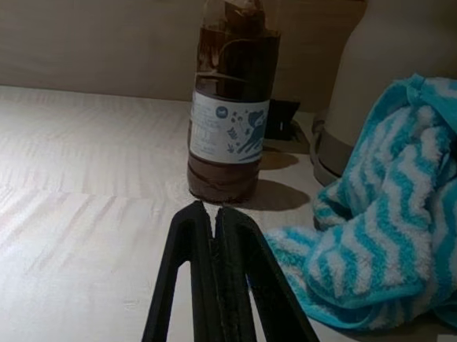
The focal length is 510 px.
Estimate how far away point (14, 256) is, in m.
0.36
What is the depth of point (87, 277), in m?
0.34
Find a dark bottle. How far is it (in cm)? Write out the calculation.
Position in the image: (239, 32)
Endpoints: (196, 75), (272, 84)
Apparent size = sqrt((272 - 196)^2 + (84 - 75)^2) = 77 px
True size: about 6.2 cm
Depth = focal length * true size / apparent size = 510 * 6.2 / 77 = 41.1 cm
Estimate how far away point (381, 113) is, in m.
0.39
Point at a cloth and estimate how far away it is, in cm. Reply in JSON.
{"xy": [452, 213], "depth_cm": 31.4}
